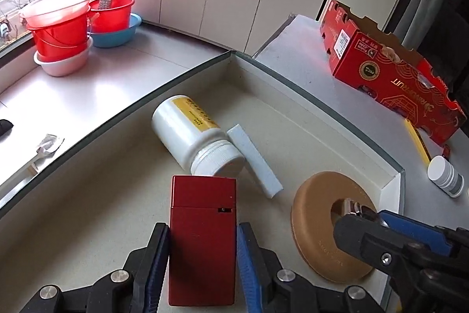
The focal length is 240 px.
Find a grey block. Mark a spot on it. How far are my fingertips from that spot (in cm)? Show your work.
Where the fingertips would meet: pixel (201, 232), depth ~ 13.1 cm
Grey block: pixel (255, 160), depth ~ 14.9 cm
Forward = object depth - fingertip depth = 14.9 - 13.1 = 1.8 cm
Right of the fingertips ~ 3.4 cm
Down from the fingertips ~ -4.0 cm
Distance = sqrt(forward**2 + right**2 + down**2) = sqrt(1.8**2 + 3.4**2 + (-4.0)**2) = 5.5 cm
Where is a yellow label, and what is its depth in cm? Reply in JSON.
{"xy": [195, 113], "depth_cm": 15.3}
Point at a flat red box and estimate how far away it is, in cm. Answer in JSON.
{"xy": [202, 239], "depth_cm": 11.5}
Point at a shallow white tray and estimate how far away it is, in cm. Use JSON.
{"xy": [287, 85], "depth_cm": 20.4}
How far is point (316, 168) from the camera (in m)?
0.192
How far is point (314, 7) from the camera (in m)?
0.839
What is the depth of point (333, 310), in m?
0.063
